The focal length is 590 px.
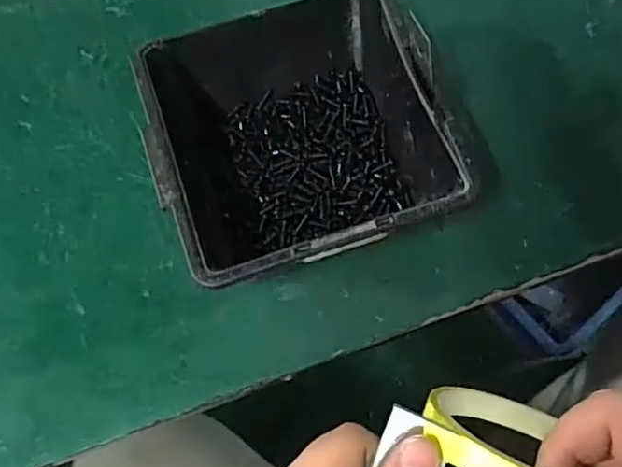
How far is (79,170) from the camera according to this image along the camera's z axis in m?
0.312

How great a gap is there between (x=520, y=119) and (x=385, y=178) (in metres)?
0.086

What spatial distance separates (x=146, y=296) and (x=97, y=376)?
43 millimetres

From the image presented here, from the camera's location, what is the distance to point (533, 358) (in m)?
0.875

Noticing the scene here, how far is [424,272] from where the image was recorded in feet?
0.938

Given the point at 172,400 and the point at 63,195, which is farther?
the point at 63,195

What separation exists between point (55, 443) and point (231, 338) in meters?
0.091

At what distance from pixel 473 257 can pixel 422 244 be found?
2.5 cm

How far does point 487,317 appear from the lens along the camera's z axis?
0.906 metres

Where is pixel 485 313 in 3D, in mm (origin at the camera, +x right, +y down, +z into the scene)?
(272, 125, 906)

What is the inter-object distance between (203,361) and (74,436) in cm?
6.5

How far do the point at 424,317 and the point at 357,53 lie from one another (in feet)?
0.454

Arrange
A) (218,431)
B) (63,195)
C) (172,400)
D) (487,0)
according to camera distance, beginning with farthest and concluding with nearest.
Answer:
(218,431) > (487,0) > (63,195) > (172,400)

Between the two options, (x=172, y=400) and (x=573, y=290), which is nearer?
(x=172, y=400)

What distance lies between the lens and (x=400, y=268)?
287 millimetres

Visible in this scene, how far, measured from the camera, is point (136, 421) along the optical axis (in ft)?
0.875

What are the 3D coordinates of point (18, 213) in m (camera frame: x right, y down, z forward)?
(-0.147, -0.010, 0.303)

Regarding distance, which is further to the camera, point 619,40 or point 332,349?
point 619,40

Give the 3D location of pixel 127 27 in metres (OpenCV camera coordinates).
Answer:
(-0.102, -0.115, 0.340)

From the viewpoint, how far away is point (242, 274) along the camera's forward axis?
8.66 inches

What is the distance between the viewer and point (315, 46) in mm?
307

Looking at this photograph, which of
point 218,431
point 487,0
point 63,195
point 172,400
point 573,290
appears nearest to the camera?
point 172,400

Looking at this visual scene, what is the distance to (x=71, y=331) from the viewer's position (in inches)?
11.13
